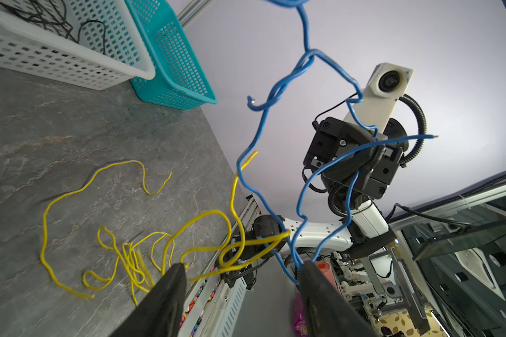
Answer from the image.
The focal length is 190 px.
If the end effector wanted to touch the teal basket seen at [178, 88], how should it shift along each of its own axes? In mm, please. Roughly is fine. Digits only. Positive means left and up and forward. 127, 44, 381
How far does the white basket seen at [29, 52] sit to either side of the jaws? In mm, please. Roughly is fine. Digits only. Positive means left. 245
Looking through the gripper camera, what's the vertical distance between the gripper's aim line and the white basket seen at [29, 52]? In mm, please. Roughly is fine. Digits only. Count up as positive. 100
